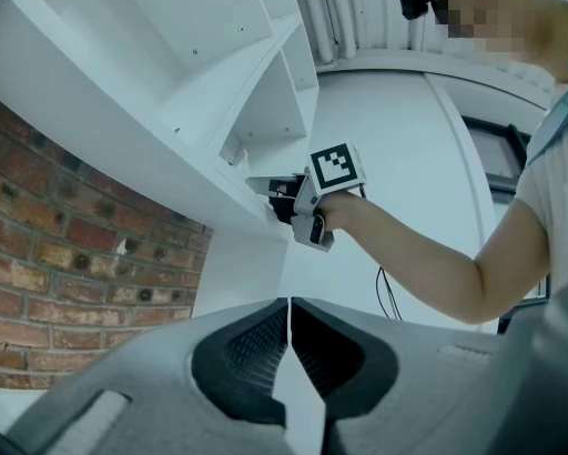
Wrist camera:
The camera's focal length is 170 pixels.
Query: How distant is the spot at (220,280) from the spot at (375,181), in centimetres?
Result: approximately 73.4 cm
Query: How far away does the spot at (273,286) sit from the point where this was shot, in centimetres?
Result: approximately 38.4 cm
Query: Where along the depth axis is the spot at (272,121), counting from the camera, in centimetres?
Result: approximately 43.5 cm
